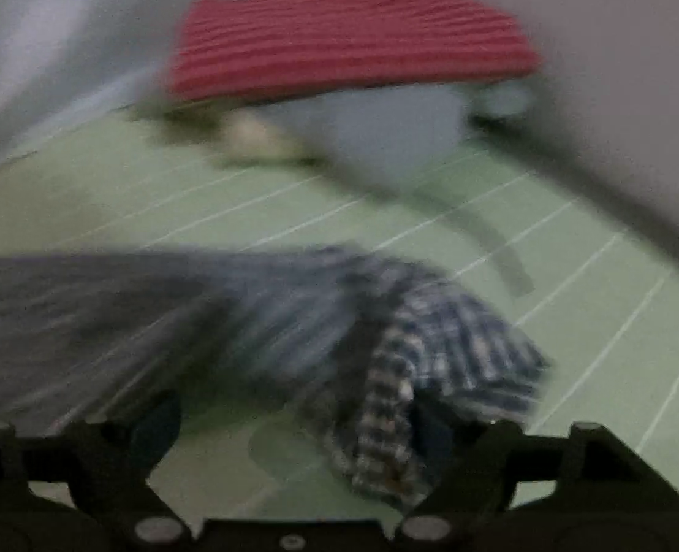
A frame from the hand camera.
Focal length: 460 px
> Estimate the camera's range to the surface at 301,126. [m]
0.298 meters
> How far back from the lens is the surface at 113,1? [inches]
15.2 inches
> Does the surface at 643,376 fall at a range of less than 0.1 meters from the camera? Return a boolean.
false
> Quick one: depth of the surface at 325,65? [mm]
266 millimeters
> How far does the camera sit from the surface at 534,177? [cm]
33.6 centimeters
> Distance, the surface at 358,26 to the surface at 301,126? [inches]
3.3 inches
